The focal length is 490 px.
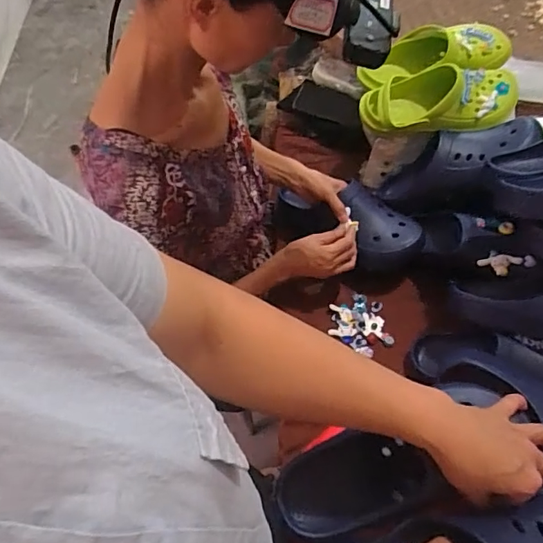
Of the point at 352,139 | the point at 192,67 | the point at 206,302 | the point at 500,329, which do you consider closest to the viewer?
the point at 206,302

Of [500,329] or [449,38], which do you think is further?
[449,38]

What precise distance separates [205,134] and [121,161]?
0.136 metres

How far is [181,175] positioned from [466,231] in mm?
491

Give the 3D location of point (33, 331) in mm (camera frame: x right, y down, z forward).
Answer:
(-90, 23, 186)

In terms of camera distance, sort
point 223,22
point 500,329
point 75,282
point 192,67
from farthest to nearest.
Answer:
1. point 500,329
2. point 192,67
3. point 223,22
4. point 75,282

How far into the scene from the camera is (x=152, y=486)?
0.205 m

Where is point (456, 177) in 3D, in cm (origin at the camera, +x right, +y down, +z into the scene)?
(31.5, -16.0, 84.0)

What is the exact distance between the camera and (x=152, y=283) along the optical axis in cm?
29.4

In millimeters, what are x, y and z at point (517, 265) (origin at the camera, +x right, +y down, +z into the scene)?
(383, -10, 767)

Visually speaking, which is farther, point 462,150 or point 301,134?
point 301,134

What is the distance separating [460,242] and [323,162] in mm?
350

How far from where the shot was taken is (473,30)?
0.926 m

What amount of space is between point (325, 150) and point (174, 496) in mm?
919

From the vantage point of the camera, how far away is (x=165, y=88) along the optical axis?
0.586 metres

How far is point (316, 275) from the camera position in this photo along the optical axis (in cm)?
81.2

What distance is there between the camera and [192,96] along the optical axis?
0.619 metres

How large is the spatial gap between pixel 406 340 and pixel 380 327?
64 mm

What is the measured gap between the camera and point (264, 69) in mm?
1966

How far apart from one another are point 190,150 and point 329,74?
603 mm

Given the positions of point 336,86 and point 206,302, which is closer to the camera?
point 206,302

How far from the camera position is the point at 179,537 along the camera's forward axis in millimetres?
206

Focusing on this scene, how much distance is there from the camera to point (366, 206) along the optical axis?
33.66 inches
